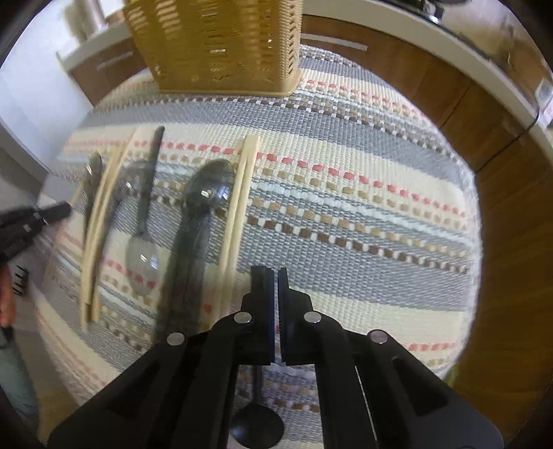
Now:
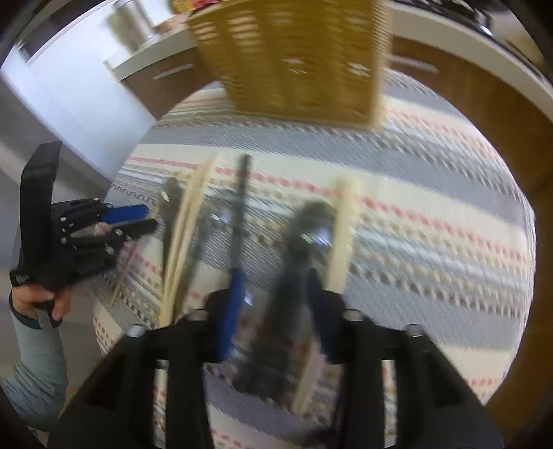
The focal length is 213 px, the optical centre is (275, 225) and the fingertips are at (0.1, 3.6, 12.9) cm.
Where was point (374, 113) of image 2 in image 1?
[285, 79]
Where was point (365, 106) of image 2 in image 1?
[274, 74]
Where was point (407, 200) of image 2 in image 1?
[312, 153]
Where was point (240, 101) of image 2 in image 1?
[163, 80]
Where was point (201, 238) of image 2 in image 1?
[116, 206]
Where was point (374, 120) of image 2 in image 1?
[284, 86]
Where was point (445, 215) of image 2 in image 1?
[358, 168]
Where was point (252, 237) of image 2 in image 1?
[158, 199]
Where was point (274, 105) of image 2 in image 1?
[192, 81]
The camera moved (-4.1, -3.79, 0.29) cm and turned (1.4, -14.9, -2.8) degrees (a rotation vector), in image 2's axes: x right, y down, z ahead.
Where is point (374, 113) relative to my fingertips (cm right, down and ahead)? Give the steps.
Match in image 1: (285, 79)
Lens distortion: too large to triangulate
Estimated depth ≈ 18.0 cm
Right of the camera ≈ 10.2 cm
Down from the camera ≈ -11.6 cm
From the fingertips = (right, down, depth) − fingertips = (10.2, -11.6, 18.0) − (0.1, 3.6, 12.9) = (10.1, -15.2, 5.1) cm
Would closing now pinch that exact spot? no
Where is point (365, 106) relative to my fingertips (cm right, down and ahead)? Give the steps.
Match in image 1: (274, 74)
Lens distortion: too large to triangulate
Estimated depth ≈ 17.5 cm
Right of the camera ≈ 8.9 cm
Down from the camera ≈ -11.9 cm
From the fingertips = (right, down, depth) − fingertips = (8.9, -11.9, 17.5) − (0.1, 3.6, 12.9) = (8.8, -15.5, 4.6) cm
Would closing now pinch that exact spot? no
